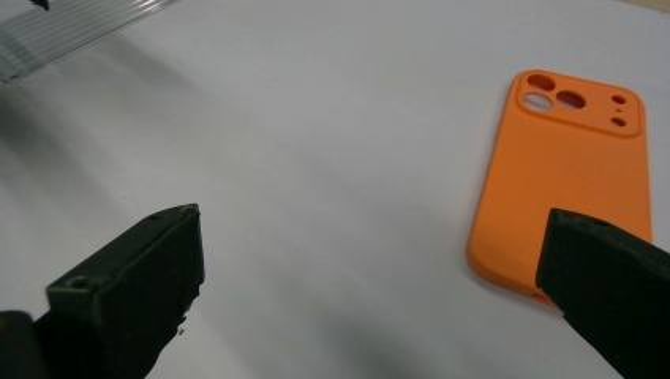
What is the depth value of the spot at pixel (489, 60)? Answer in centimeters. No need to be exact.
around 25 centimetres

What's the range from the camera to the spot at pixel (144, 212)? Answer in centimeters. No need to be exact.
around 19 centimetres

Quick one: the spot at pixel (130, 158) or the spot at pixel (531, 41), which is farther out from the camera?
the spot at pixel (531, 41)

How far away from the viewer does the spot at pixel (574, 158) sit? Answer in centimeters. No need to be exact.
around 18 centimetres

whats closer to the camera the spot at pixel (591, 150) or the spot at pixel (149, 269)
the spot at pixel (149, 269)

